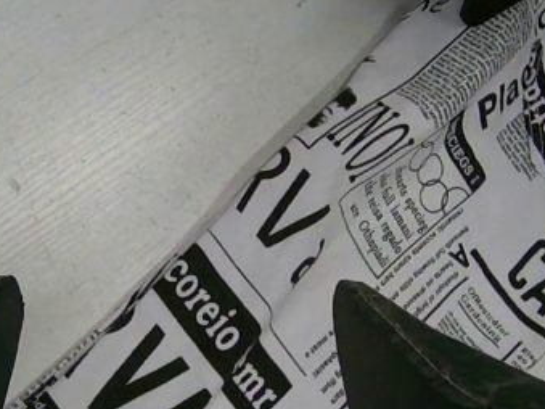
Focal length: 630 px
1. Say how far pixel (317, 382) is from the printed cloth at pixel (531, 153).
20.1cm
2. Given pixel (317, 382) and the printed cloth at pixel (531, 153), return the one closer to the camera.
pixel (317, 382)
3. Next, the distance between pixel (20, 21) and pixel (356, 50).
19.4cm
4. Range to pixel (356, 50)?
38.9cm
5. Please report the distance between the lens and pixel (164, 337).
31.3cm
